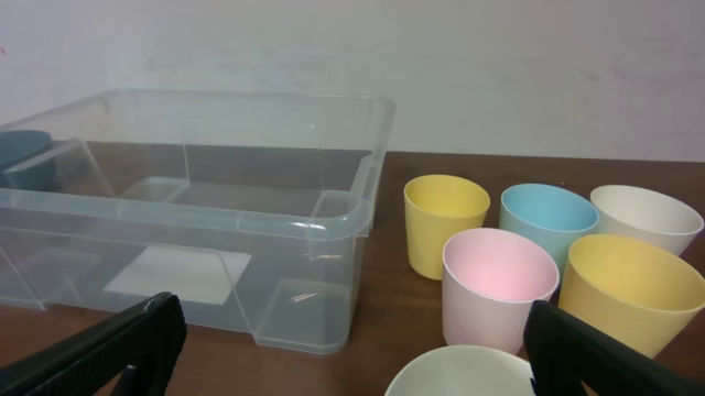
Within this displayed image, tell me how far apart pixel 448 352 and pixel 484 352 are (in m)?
0.021

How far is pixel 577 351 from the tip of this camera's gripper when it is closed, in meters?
0.052

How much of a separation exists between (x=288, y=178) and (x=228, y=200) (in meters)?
0.085

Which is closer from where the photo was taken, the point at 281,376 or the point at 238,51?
the point at 281,376

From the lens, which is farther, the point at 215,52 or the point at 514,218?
the point at 215,52

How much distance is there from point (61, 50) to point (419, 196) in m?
0.655

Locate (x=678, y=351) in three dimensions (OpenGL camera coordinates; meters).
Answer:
(0.253, -0.120, -0.273)

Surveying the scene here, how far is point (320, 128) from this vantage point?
453 mm

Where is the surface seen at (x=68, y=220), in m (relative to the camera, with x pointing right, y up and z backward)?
(-0.188, -0.016, -0.238)

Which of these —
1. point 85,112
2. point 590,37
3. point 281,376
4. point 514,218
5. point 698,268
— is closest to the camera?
point 281,376

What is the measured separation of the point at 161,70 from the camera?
0.590m

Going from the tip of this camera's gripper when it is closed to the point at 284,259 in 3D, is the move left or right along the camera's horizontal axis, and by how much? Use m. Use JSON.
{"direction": "left", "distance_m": 0.040}

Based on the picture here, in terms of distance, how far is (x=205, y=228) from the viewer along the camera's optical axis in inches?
8.36

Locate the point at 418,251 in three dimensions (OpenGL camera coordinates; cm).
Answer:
(6.5, -5.2, -33.8)

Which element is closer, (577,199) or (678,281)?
(678,281)

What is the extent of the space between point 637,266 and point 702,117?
0.448 metres

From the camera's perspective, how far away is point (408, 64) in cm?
54.5

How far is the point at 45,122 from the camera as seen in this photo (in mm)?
374

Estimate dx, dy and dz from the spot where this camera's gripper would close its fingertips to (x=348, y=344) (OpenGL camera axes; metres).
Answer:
(0.000, -0.084, -0.191)

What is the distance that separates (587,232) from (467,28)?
36.1 cm

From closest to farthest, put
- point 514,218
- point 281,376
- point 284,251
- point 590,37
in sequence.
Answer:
point 284,251 < point 281,376 < point 514,218 < point 590,37

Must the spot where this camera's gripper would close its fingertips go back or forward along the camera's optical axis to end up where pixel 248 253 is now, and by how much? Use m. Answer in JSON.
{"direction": "forward", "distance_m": 0.129}

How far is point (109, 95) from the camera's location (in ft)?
1.461

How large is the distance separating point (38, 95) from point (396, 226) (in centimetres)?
70.0

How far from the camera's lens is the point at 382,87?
566mm

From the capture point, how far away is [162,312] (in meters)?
0.086

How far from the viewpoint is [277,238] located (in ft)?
0.690
